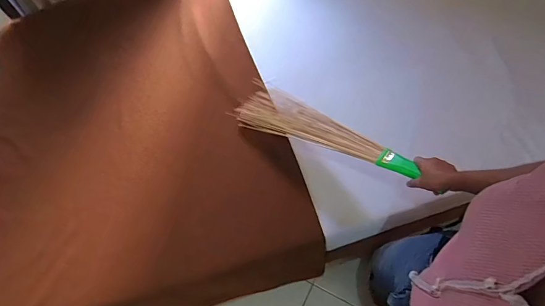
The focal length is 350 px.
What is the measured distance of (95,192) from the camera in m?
1.043

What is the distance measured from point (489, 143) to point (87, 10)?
59.58 inches

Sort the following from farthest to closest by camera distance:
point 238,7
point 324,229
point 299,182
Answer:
1. point 238,7
2. point 299,182
3. point 324,229

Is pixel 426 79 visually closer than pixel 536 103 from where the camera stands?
No

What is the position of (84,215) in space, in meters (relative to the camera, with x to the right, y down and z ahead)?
(-0.539, 0.180, 1.006)

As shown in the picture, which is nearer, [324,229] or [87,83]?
[324,229]

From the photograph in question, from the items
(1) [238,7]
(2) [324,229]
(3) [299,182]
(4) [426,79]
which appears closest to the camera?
(2) [324,229]

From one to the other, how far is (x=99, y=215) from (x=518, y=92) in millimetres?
1258

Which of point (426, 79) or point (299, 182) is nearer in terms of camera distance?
point (299, 182)

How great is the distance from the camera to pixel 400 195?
0.949 m

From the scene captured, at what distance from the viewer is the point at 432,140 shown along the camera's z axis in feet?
3.848

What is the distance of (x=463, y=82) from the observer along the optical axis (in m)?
1.102

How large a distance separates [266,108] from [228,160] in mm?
192

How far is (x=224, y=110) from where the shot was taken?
104.0 cm

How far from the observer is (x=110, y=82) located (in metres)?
1.242

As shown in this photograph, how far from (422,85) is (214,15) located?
0.786 metres

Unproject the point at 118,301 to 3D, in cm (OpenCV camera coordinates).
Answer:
(-37.9, 36.5, 86.4)

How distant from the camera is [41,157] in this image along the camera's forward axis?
44.62 inches

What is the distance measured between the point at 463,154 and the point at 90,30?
1406mm

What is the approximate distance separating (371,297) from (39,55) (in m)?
1.447

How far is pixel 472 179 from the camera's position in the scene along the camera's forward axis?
63.2 cm

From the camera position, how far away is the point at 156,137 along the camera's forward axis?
3.479 feet

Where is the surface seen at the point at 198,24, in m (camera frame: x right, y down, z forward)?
(-0.265, -0.456, 1.250)
